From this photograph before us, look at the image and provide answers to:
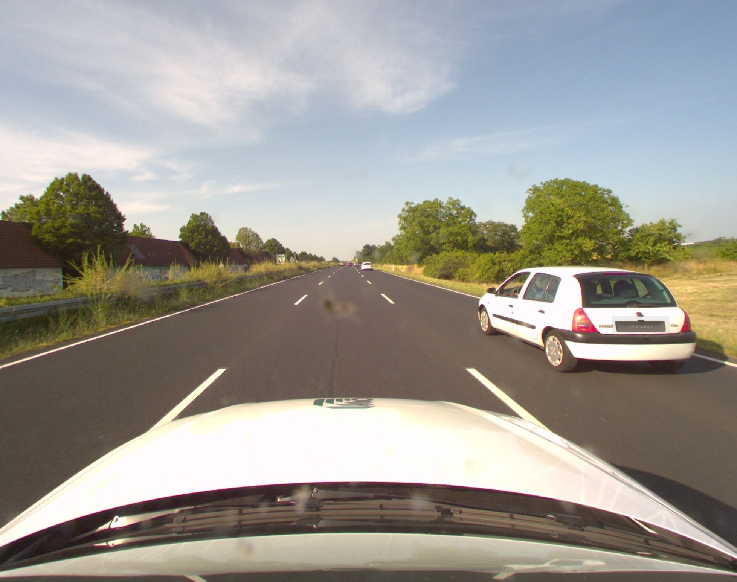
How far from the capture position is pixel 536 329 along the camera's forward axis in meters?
5.65

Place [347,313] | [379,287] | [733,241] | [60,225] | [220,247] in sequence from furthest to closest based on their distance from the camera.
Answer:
[220,247] → [733,241] → [60,225] → [379,287] → [347,313]

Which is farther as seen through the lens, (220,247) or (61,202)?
(220,247)

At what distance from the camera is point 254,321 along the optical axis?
944 cm

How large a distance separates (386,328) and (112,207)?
38562 millimetres

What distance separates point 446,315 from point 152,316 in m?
8.65

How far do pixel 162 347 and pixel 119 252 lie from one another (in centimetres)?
3604

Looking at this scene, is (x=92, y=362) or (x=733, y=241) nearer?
(x=92, y=362)

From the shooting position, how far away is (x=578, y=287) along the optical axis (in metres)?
5.26

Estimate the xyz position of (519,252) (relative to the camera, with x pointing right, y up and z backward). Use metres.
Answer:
(12.47, 3.23, -31.52)

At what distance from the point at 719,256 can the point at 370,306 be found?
42417 millimetres

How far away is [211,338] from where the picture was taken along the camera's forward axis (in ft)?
23.9

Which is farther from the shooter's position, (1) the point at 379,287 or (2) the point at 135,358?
(1) the point at 379,287

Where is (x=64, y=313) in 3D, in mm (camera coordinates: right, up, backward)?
(-7632, -571, -8633)

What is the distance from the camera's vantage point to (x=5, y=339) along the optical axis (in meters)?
6.63

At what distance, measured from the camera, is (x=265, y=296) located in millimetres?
16270

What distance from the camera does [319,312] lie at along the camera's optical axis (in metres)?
10.9

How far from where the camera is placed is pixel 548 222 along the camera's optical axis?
97.8 ft

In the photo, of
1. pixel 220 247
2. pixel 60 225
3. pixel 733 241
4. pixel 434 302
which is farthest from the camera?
pixel 220 247

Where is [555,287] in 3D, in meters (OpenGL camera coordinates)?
(2.61, 0.06, -5.41)

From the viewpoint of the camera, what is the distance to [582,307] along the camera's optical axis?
15.5 feet

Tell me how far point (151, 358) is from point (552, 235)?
30159 mm

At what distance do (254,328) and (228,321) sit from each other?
1.59 m
